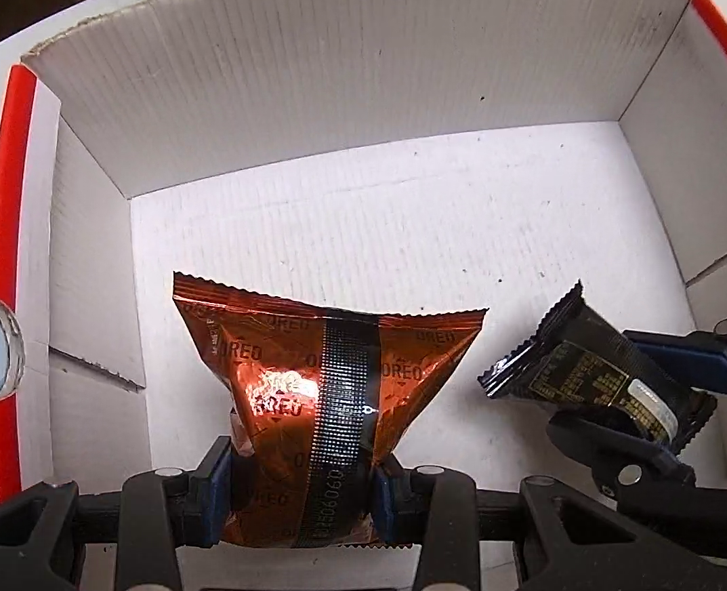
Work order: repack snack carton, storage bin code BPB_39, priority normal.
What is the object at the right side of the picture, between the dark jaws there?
It's a small black wrapped packet with gold-coloured printing on it.
Distance of the copper-orange Oreo packet at <325, 391> relative to the black packet at <583, 367>? A rough figure will do.
The segment joining the black packet at <583, 367> and the copper-orange Oreo packet at <325, 391> has a length of 9 centimeters.
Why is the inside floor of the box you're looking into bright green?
The floor of the box isn't green; it's white.
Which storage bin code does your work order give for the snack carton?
BPB_39
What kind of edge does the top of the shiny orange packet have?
A zigzag, serrated edge
